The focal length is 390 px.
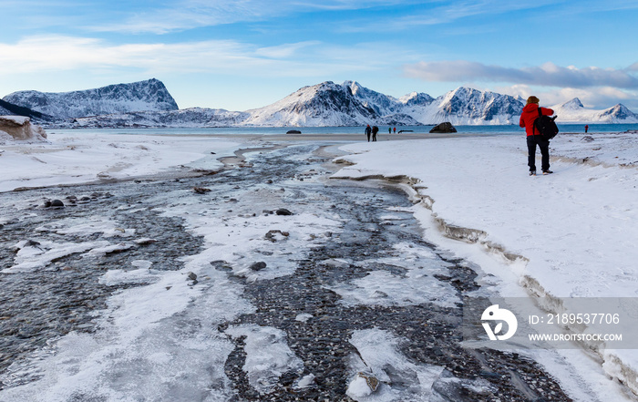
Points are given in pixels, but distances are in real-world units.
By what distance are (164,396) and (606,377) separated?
11.9ft

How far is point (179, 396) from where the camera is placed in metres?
3.12

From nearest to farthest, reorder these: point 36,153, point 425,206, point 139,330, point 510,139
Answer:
1. point 139,330
2. point 425,206
3. point 36,153
4. point 510,139

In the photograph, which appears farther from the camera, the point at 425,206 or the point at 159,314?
the point at 425,206

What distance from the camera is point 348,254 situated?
6852 millimetres

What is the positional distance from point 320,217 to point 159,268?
4.36m

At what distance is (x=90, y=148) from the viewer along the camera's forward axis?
26469mm

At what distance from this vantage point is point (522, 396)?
10.3 ft

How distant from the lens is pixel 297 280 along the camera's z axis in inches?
224

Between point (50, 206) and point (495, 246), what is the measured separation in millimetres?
11106

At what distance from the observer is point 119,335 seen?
161 inches

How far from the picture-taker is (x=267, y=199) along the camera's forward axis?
1220cm

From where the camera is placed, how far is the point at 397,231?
842 centimetres

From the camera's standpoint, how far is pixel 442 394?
3191 millimetres

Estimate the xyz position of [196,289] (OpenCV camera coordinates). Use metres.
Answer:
(-1.67, 1.21, 5.33)

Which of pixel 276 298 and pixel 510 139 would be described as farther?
pixel 510 139

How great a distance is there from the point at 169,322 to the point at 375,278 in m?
2.86

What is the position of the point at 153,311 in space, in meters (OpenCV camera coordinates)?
(-1.98, 1.32, 4.67)

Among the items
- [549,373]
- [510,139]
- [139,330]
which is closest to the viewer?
[549,373]

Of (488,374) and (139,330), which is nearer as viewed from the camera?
(488,374)

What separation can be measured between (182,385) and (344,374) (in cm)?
138

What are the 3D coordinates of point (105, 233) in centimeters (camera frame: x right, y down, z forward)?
(-444, 68, 811)

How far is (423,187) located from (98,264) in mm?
9401
